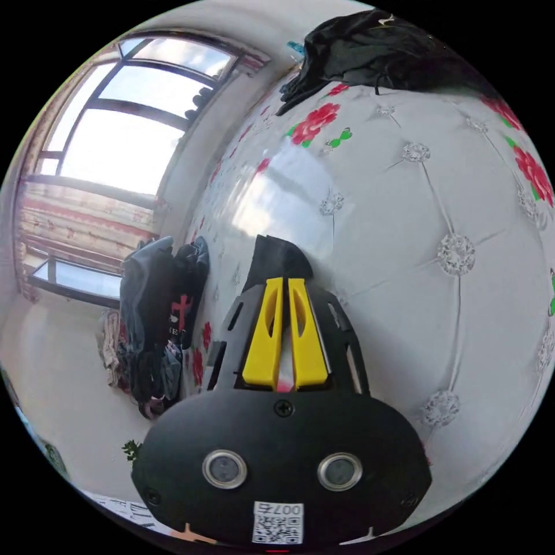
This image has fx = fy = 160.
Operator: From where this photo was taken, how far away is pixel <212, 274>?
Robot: 555 millimeters
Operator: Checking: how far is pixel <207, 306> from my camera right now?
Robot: 541 millimeters
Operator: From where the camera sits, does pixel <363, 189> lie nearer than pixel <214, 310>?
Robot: yes
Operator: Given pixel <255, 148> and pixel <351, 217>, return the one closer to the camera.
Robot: pixel <351, 217>
